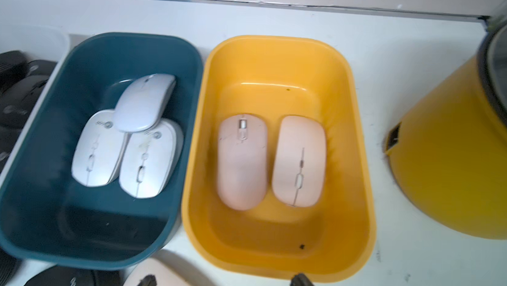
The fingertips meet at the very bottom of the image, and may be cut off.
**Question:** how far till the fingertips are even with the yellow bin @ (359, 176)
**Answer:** Estimated 0.106 m.

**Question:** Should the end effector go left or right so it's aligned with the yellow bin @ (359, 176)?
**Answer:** It's right for the yellow bin @ (359, 176).

